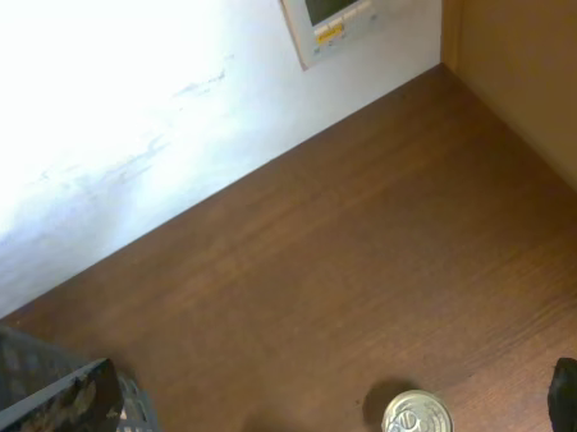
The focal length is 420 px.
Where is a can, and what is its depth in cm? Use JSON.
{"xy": [416, 423], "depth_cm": 44.3}
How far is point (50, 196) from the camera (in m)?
0.509
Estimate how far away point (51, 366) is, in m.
0.377
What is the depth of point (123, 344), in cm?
57.6
